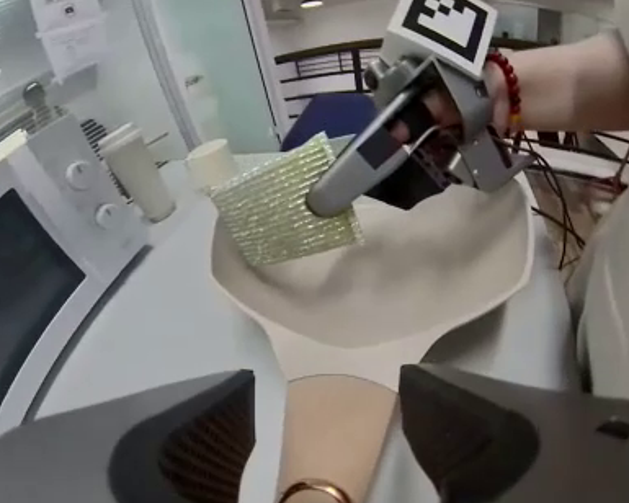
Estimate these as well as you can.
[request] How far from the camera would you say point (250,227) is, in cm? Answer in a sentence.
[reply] Point (250,227) lies at roughly 20.8 cm from the camera.
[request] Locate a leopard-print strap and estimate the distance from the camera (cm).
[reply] I can't find the leopard-print strap in this picture.
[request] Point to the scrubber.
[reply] (285,211)
